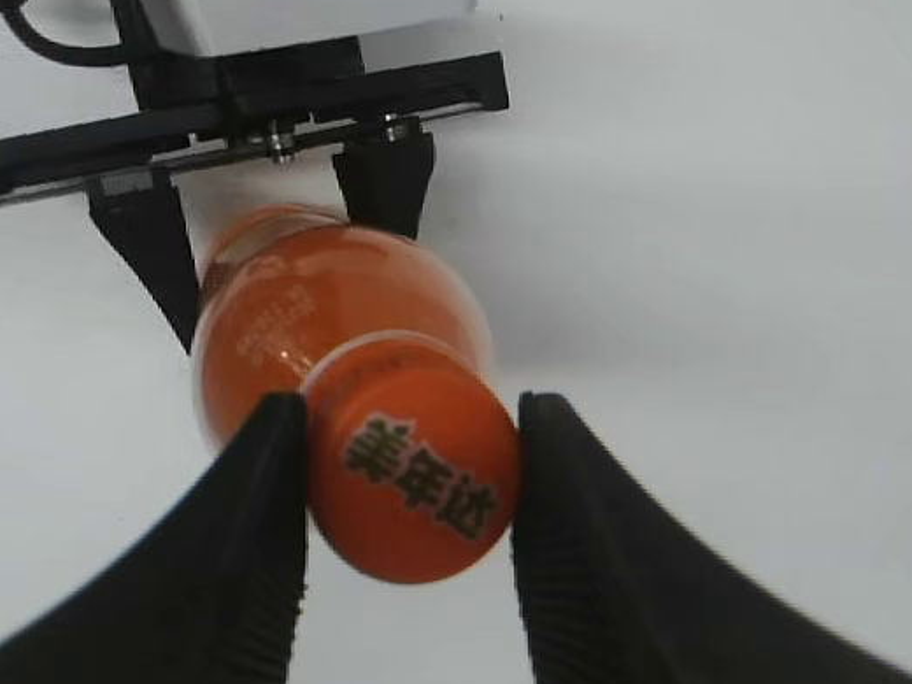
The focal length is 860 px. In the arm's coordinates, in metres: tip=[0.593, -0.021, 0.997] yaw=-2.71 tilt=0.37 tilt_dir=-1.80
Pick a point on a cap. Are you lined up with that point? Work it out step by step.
Cap: at (411, 474)
Going straight down, the gripper lands at: (415, 464)
Gap right in the image ≈ -0.004 m
Gap up in the image ≈ 0.004 m
Image right, in the arm's axes = (cos(yaw), sin(yaw)) = (cos(-2.71), sin(-2.71)) = (-0.908, -0.418)
Image up, in the arm's axes = (-sin(yaw), cos(yaw)) = (0.418, -0.908)
Move = gap right × image right + gap up × image up = -0.004 × (-0.908, -0.418) + 0.004 × (0.418, -0.908) = (0.005, -0.002) m
New position = tip + move = (0.593, -0.021) + (0.005, -0.002) = (0.598, -0.023) m
Distance to move = √(0.005² + (-0.002)²) = 0.005 m
Lined up (within 0.02 m)? 0.005 < 0.02, so yes
